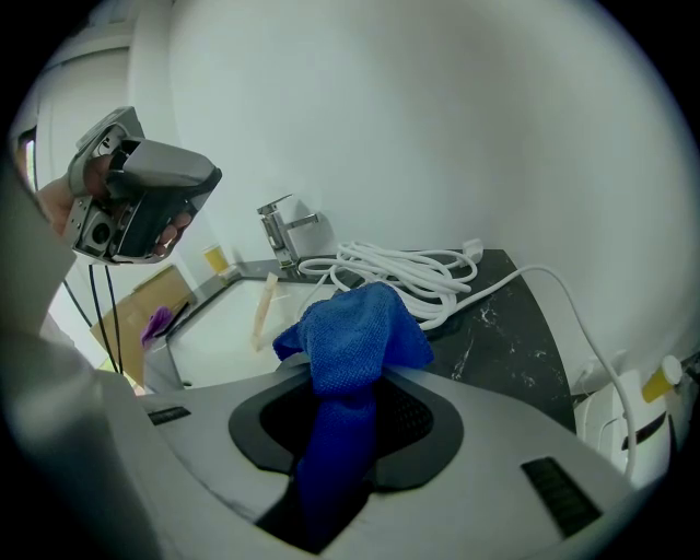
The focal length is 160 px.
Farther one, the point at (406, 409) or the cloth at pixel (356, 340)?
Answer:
The cloth at pixel (356, 340).
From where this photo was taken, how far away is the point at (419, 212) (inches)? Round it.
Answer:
Roughly 12 in.
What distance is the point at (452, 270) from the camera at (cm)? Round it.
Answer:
Roughly 26 cm.
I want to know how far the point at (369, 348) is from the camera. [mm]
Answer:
Roughly 84 mm.
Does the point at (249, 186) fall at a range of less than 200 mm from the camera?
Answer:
No.
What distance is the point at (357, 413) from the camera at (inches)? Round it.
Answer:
Roughly 3 in.
